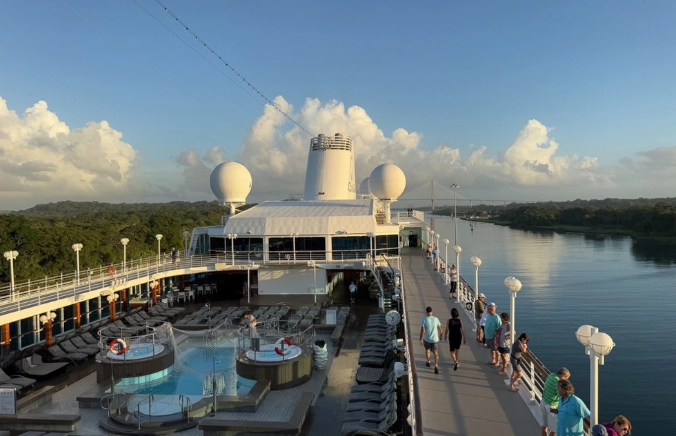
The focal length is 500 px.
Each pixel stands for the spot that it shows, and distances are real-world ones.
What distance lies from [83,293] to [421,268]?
13.2 metres

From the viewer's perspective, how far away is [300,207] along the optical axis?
1069 inches

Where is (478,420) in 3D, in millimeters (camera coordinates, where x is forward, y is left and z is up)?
(6215, -1760, -2539)

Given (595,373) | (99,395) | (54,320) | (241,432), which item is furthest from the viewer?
(54,320)

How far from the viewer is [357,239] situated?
24.3m

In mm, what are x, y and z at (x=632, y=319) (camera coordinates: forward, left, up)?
(25922, -15423, -5285)

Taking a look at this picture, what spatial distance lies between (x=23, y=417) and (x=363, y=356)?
7.41 metres

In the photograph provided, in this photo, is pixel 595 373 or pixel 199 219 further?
pixel 199 219

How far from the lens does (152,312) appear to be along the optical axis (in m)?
19.9

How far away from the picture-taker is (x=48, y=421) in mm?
9344

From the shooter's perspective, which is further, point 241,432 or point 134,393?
point 134,393

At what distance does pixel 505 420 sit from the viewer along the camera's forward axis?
20.4ft

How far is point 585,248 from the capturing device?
61.1 m

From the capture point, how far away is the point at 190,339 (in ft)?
53.1

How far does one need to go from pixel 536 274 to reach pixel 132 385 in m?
34.9

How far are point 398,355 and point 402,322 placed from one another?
3441 mm

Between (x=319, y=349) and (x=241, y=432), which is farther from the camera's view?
(x=319, y=349)

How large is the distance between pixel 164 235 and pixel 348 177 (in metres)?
24.4

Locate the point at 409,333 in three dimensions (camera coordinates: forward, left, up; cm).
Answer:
(939, -135, -219)

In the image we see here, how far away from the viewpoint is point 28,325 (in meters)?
16.3

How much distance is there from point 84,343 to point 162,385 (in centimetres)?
435

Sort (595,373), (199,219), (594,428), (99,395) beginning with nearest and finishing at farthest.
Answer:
1. (594,428)
2. (595,373)
3. (99,395)
4. (199,219)

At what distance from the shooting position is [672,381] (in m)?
17.3
